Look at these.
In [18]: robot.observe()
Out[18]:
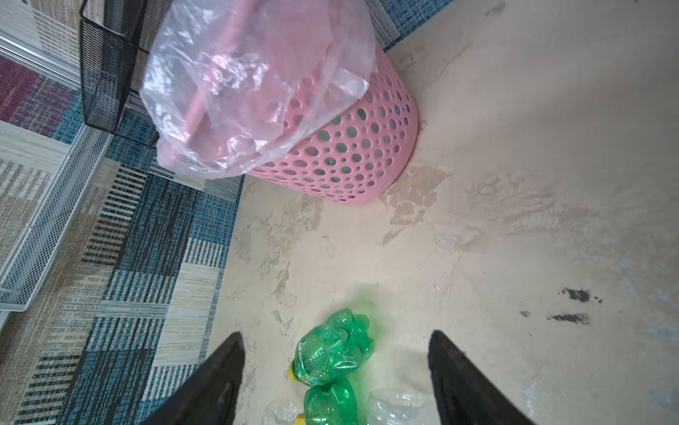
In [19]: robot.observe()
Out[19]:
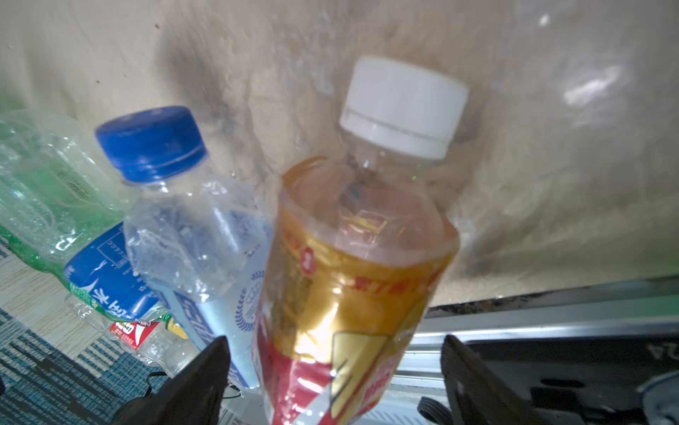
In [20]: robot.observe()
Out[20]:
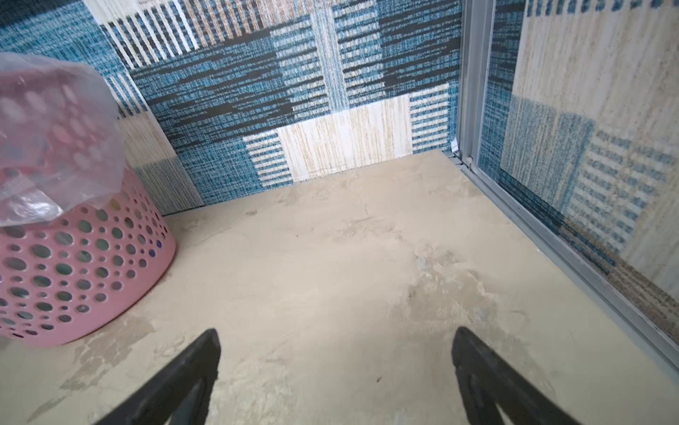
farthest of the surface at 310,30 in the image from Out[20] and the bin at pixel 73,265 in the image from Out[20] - The surface at 310,30 in the image from Out[20].
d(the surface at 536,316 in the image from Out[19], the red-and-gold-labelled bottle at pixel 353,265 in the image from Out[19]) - 0.099 m.
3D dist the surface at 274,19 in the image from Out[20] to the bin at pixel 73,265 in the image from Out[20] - 0.397 m.
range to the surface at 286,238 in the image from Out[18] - 0.510 m.
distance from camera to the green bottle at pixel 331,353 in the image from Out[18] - 0.263 m.
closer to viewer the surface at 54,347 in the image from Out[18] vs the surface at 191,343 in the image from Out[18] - The surface at 54,347 in the image from Out[18].
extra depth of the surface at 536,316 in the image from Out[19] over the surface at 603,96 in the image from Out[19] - 0.043 m.
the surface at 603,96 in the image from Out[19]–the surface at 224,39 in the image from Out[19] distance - 0.120 m.
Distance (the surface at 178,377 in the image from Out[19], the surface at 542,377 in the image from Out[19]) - 0.149 m.
